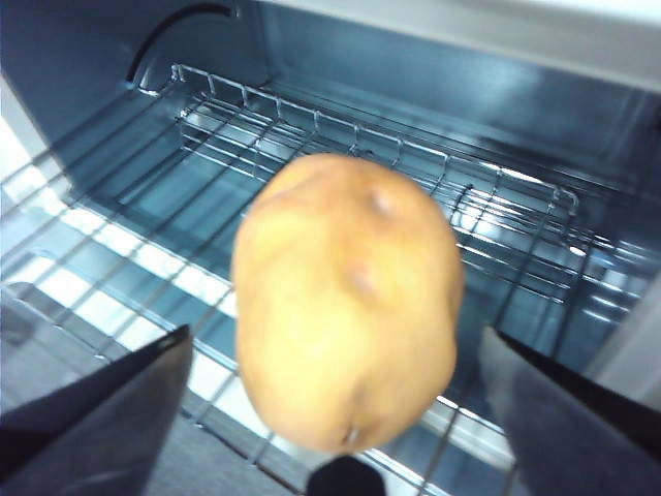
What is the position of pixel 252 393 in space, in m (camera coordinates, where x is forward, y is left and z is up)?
(0.118, 0.022, -0.037)

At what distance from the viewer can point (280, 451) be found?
0.703 ft

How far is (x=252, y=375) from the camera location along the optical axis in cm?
11.6

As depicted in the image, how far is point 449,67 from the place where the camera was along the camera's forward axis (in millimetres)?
296

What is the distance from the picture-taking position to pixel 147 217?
278 millimetres

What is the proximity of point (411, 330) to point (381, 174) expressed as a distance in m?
0.049

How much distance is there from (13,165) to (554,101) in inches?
11.83

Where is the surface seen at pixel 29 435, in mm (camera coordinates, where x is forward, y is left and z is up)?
(70, 46, -28)

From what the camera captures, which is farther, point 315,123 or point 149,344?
point 315,123

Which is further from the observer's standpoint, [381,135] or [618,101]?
[381,135]

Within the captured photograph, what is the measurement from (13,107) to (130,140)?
0.238ft

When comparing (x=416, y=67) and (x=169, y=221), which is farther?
(x=416, y=67)

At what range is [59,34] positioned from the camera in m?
0.224

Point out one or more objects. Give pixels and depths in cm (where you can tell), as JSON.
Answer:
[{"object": "oven", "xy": [433, 72], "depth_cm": 30.3}, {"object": "potato", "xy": [349, 302], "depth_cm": 10.9}, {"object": "wire rack", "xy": [279, 107]}]

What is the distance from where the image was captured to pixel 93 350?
24.6 cm

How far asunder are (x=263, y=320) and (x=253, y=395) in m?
0.019

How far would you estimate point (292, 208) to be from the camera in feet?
0.416

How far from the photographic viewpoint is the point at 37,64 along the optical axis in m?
0.220
